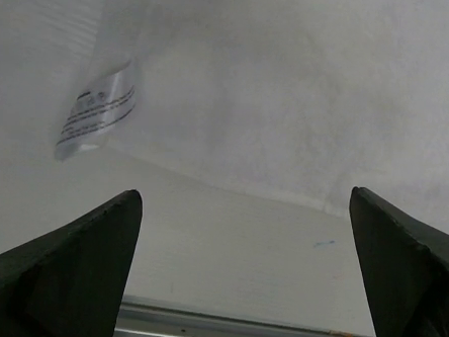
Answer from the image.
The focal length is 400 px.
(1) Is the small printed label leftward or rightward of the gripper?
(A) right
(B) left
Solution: (B)
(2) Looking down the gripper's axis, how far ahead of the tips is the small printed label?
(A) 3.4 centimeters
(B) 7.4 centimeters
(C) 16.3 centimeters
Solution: (B)
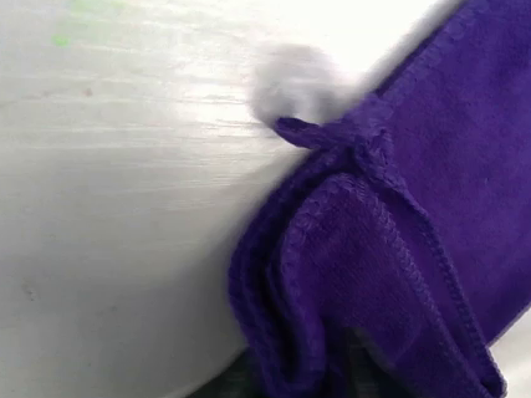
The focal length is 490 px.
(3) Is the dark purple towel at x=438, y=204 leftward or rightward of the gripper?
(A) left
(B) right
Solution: (B)
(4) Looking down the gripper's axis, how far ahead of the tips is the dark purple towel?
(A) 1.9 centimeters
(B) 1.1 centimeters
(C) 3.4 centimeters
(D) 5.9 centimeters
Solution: (C)
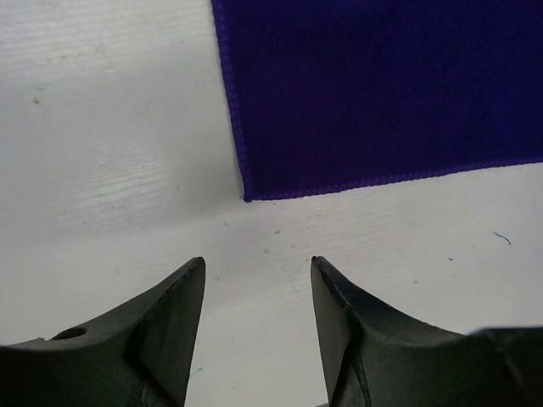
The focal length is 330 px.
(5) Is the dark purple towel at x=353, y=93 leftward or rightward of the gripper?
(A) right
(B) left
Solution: (A)
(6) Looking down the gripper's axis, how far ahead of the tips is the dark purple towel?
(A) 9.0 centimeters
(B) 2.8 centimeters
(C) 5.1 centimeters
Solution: (A)
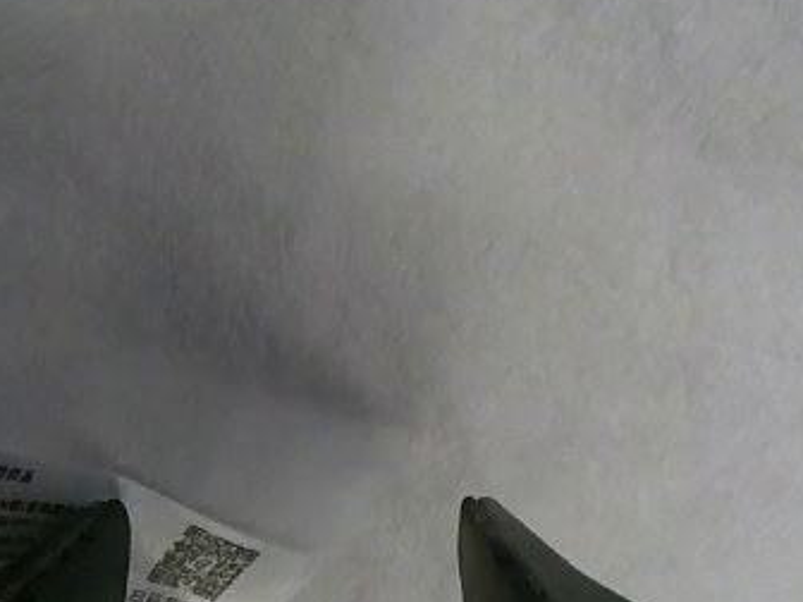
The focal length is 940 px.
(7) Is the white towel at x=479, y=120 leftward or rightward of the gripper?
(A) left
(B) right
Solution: (B)
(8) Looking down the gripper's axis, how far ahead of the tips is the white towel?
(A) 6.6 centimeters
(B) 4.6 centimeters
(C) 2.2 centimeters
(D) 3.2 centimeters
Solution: (B)
